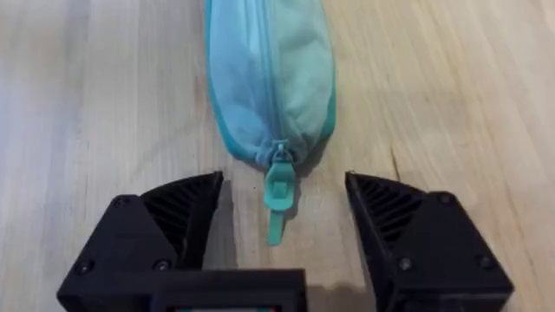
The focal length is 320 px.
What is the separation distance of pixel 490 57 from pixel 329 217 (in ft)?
0.56

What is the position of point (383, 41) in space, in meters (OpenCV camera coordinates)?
(0.080, -0.086, 0.248)

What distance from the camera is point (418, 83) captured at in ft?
0.77

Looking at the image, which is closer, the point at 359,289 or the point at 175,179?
the point at 359,289

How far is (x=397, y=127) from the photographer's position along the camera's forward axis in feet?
0.74

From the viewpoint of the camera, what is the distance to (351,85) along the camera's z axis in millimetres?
238

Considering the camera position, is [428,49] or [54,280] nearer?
[54,280]

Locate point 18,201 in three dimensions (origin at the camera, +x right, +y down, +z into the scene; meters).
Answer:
(-0.191, 0.037, 0.231)

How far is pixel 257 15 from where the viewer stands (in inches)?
6.56

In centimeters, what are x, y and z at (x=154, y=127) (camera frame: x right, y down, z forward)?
(-9.6, -1.8, 24.2)

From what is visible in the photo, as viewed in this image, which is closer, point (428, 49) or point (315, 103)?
point (315, 103)

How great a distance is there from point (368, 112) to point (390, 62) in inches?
1.77

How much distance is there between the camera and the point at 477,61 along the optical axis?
9.26 inches

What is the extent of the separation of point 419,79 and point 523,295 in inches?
5.99

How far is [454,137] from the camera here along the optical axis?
8.62 inches

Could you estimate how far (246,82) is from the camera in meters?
0.18

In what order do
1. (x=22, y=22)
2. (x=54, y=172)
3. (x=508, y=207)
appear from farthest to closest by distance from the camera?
(x=22, y=22) > (x=54, y=172) > (x=508, y=207)

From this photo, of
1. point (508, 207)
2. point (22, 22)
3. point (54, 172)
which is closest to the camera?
point (508, 207)

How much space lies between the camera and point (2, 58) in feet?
0.90

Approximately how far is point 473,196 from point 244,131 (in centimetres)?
15.3

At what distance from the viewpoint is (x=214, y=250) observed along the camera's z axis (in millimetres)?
209

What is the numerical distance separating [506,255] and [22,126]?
0.36m

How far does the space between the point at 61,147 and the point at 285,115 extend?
0.607 ft
